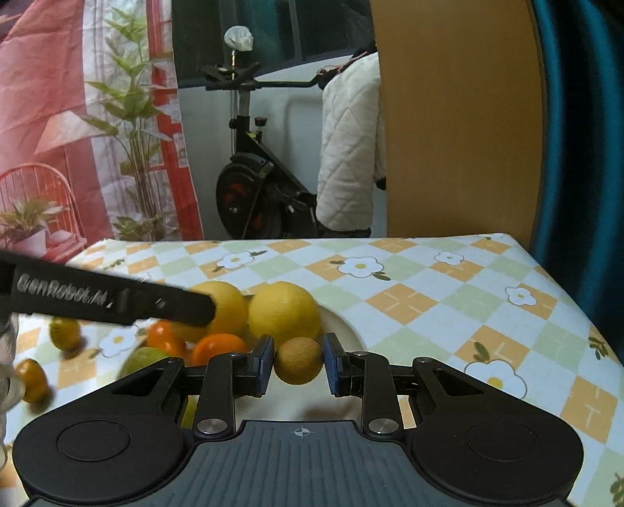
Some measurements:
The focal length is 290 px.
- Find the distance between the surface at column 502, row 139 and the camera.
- 35.6 cm.
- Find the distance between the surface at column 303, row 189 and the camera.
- 109.9 cm.
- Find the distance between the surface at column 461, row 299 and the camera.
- 27.0 cm.
